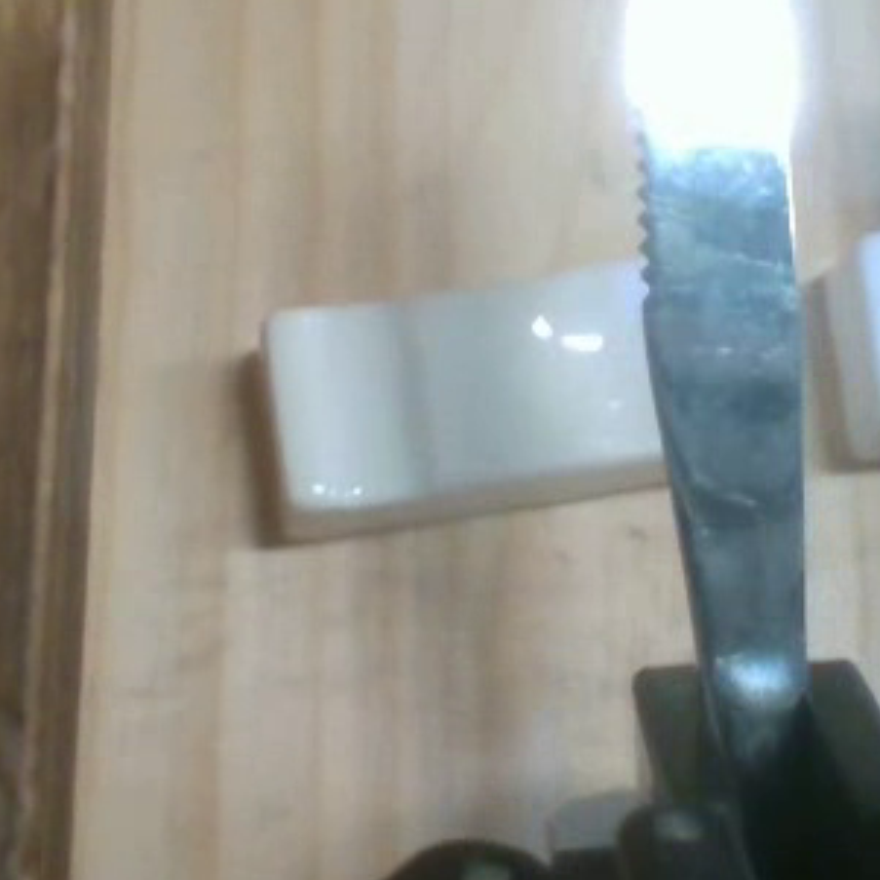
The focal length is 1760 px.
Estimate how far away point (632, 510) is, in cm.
26.7
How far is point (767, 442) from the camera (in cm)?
16.8
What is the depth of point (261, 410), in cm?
27.0
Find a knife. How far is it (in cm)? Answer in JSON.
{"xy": [676, 95], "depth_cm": 16.5}
